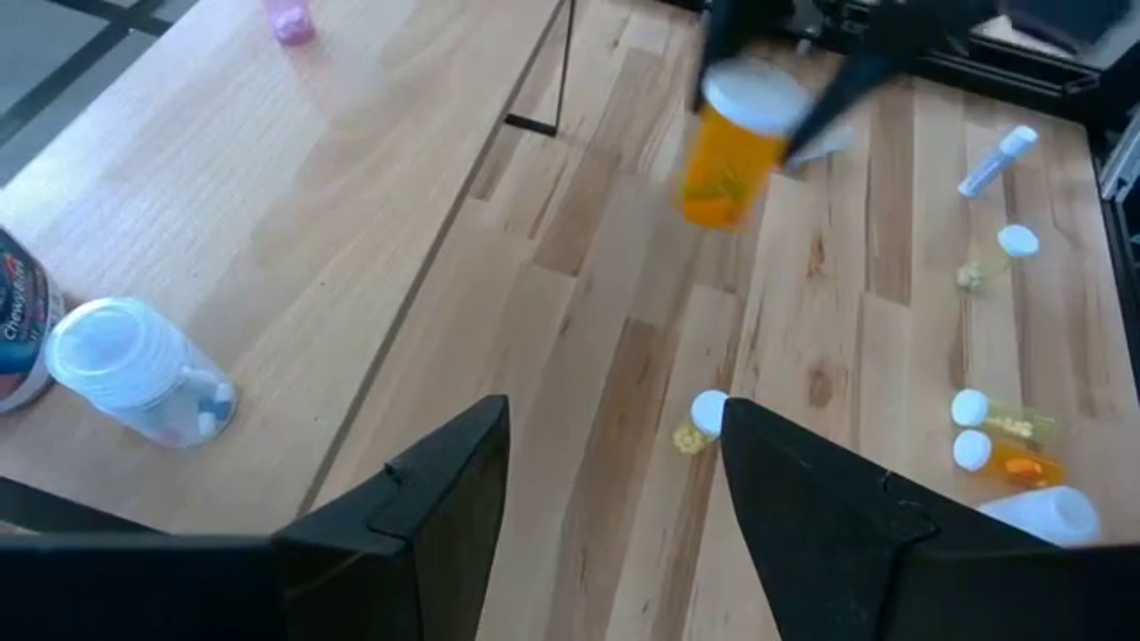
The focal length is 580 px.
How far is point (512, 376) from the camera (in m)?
0.41
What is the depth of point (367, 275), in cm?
26.6
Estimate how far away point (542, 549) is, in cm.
36.0
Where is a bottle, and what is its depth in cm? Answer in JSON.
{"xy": [125, 358], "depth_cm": 17.6}
